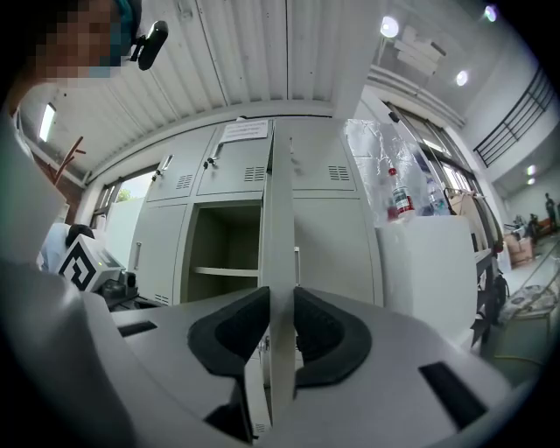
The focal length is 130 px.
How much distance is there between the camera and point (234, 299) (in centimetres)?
7.8

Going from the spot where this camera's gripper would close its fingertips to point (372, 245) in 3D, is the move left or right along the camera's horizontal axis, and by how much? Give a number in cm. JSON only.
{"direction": "right", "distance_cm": 26.8}

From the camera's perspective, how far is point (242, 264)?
718 millimetres

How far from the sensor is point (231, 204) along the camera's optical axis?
41.3 centimetres

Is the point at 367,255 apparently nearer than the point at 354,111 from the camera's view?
Yes

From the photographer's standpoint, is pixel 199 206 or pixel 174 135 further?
pixel 174 135

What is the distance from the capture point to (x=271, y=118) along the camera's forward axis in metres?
0.552

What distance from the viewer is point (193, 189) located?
1.397 feet

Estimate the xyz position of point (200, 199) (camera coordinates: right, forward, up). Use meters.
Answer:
(-0.276, 0.408, 0.078)

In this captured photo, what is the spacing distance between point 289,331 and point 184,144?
2.735ft

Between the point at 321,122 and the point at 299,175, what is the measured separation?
0.368m

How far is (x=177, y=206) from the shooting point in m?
0.406

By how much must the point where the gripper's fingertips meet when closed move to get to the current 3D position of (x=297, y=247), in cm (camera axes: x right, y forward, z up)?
(4.8, 23.5, -1.1)

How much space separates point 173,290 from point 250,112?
1.662 metres

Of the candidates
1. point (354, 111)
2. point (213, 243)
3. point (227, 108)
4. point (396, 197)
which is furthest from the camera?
point (227, 108)

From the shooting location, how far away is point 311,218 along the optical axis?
36.9 centimetres

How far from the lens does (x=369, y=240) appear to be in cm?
34.1

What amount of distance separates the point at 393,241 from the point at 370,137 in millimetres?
564

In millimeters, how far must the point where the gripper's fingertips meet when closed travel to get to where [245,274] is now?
267

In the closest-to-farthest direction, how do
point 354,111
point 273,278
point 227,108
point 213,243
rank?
point 273,278 < point 213,243 < point 354,111 < point 227,108

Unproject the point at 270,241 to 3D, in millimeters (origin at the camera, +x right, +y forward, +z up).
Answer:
(-9, 112, -16)

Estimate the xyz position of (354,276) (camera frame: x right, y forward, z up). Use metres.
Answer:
(0.194, 0.311, -0.142)

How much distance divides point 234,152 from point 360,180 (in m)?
0.484

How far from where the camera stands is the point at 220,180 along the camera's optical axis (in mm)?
430

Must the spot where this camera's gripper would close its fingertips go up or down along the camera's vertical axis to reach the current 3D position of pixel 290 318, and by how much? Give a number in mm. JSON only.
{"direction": "down", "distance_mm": 29}

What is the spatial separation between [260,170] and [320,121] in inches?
16.43

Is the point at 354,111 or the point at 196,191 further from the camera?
the point at 354,111
